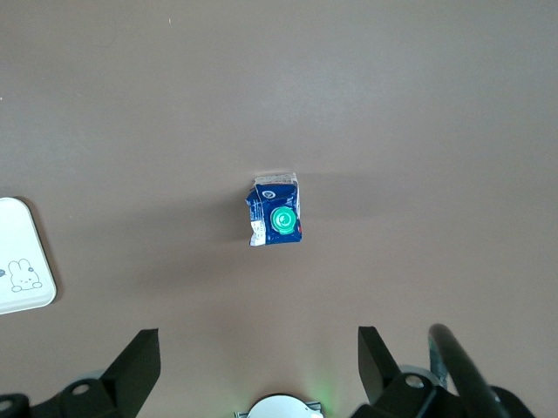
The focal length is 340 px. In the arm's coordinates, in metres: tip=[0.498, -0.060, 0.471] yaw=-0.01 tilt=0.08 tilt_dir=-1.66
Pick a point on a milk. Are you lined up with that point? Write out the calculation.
Milk: pixel (276, 221)
Where the gripper would land: (271, 216)
Gap right in the image ≈ 0.006 m
Gap up in the image ≈ -0.007 m
Image right, in the arm's axes = (cos(yaw), sin(yaw)) = (cos(-0.01), sin(-0.01)) = (1.000, -0.010)
Image up, in the arm's axes = (-sin(yaw), cos(yaw)) = (0.010, 1.000)
Move = gap right × image right + gap up × image up = 0.006 × (1.000, -0.010) + (-0.007) × (0.010, 1.000) = (0.006, -0.007) m
Goal = tip + move = (0.498, -0.060) + (0.006, -0.007) = (0.504, -0.067) m
Length of the move = √(0.006² + (-0.007)²) = 0.009 m
Lined up (within 0.02 m)? 0.009 < 0.02, so yes
